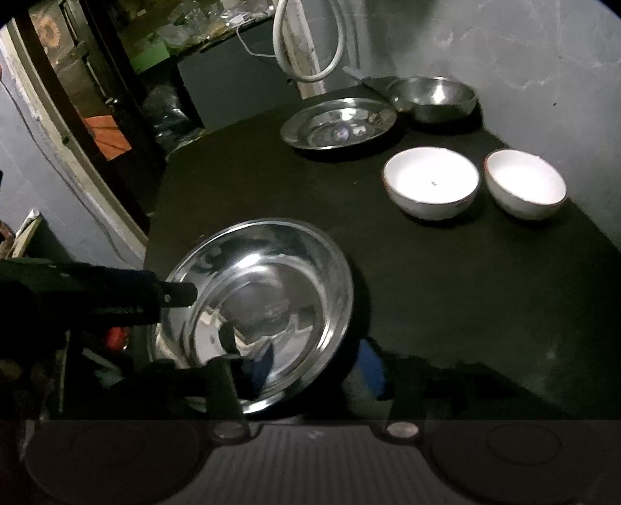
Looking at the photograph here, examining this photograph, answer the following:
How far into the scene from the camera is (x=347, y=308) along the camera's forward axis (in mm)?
171

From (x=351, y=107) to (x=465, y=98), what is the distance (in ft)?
0.553

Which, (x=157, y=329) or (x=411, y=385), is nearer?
(x=411, y=385)

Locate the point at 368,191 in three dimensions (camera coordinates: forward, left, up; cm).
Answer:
(30.3, -6.0, 6.4)

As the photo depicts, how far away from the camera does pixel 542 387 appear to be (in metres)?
0.138

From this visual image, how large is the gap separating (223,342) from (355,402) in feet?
0.327

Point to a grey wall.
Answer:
(532, 54)

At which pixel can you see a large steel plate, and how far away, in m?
(264, 306), 0.214 m

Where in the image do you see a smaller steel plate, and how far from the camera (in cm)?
[337, 122], 41.0 cm

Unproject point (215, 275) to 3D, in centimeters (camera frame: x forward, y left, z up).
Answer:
(25.2, 8.4, -2.0)

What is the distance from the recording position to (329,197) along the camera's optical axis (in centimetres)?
31.1

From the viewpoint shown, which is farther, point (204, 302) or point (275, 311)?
point (204, 302)

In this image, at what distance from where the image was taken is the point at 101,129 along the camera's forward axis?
1.239 metres

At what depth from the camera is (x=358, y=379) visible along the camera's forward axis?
0.183 metres

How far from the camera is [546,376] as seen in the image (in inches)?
5.57

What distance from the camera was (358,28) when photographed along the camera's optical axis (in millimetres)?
554

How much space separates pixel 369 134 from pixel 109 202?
85.6 cm

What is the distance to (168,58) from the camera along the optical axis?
1415mm

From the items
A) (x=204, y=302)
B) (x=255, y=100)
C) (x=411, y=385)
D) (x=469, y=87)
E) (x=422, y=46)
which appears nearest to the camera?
(x=411, y=385)

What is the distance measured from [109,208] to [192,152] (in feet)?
1.778

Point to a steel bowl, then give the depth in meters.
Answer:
(432, 96), 0.370 meters
